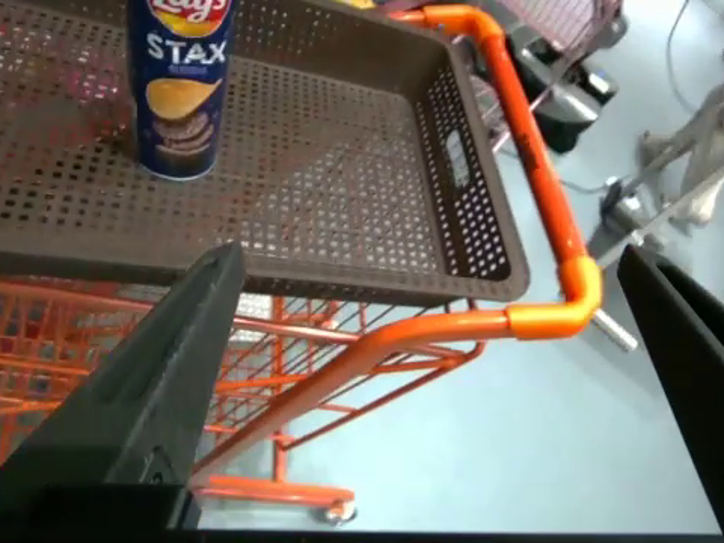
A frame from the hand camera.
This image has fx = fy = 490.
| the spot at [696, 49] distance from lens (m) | 3.51 |
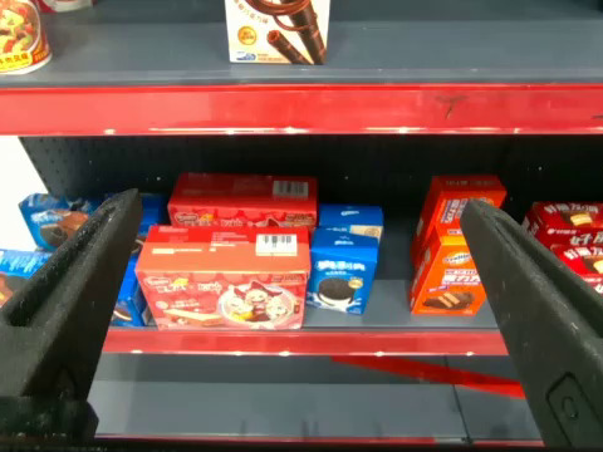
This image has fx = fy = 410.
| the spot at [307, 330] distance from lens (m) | 0.64 |
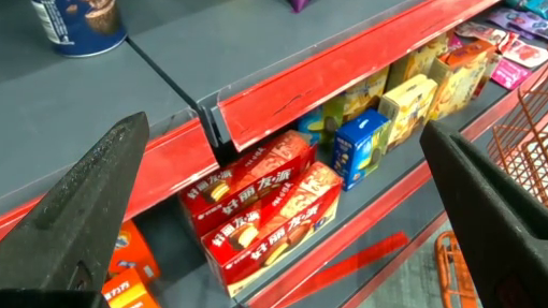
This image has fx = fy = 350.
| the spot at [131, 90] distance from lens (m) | 0.26 |
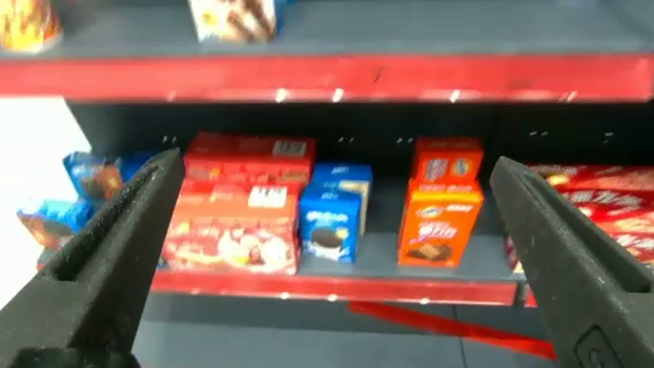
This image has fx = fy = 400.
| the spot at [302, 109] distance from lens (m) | 0.80 |
